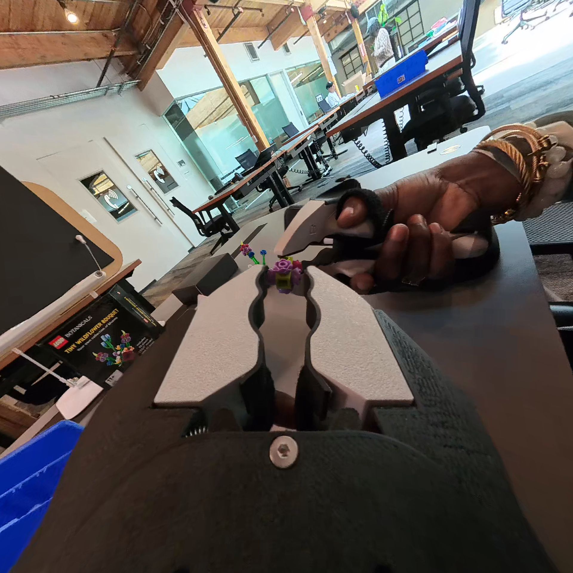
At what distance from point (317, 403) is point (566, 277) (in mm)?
1294

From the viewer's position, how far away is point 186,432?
0.057 meters

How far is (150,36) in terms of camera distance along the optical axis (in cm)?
379.4

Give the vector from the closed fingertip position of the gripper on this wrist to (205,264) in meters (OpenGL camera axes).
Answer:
(-0.195, 0.043, -0.439)

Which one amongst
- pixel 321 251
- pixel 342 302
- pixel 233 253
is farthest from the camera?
pixel 233 253

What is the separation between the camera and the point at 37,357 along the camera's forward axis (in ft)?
4.331

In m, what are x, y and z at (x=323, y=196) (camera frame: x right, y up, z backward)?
(0.027, 0.065, -0.175)

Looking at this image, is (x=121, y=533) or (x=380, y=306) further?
(x=380, y=306)

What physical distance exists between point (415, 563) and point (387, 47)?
5573 mm

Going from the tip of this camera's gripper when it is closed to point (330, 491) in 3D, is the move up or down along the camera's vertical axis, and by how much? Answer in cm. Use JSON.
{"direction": "down", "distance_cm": 4.7}

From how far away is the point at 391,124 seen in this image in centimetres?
148.1

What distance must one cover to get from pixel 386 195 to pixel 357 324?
142 mm

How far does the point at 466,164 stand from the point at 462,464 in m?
0.219

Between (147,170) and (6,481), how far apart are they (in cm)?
568.0

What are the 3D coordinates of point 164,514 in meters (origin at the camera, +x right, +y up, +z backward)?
(-0.021, -0.039, -0.041)

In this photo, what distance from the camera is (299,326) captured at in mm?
299

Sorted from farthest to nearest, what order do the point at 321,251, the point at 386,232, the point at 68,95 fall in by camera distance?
the point at 68,95
the point at 321,251
the point at 386,232

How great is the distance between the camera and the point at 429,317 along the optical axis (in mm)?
216

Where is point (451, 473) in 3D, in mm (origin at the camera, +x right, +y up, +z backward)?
(34, -38, -49)

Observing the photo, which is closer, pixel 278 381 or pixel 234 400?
pixel 234 400

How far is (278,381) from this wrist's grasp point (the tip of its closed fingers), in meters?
0.148

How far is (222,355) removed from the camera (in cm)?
7.5

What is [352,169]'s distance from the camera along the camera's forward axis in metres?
3.471

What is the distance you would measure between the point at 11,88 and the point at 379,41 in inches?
209.83

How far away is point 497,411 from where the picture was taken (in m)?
0.143

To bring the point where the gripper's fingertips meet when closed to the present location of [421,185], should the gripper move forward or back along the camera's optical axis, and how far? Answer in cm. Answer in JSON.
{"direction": "forward", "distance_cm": 4.4}

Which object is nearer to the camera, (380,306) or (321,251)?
(321,251)
